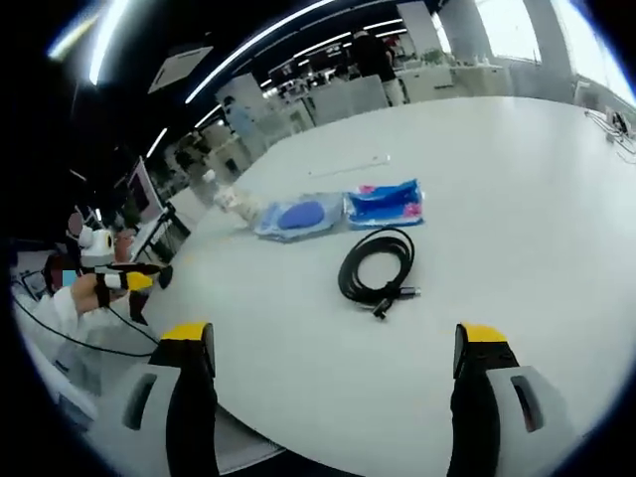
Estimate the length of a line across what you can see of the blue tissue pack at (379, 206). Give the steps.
True size ≈ 13.5 cm
Endpoints: (344, 211), (421, 201)
Apparent size = √((421 − 344)² + (211 − 201)²) = 78 px
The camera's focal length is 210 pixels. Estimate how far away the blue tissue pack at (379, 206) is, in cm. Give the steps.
Depth = focal length × true size ÷ apparent size = 210 × 13.5 ÷ 78 = 36.3 cm
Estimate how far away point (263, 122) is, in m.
2.836
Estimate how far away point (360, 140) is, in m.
0.657
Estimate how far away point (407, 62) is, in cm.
272.0
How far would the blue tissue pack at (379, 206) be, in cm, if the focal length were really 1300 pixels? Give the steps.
Depth = focal length × true size ÷ apparent size = 1300 × 13.5 ÷ 78 = 225.0 cm
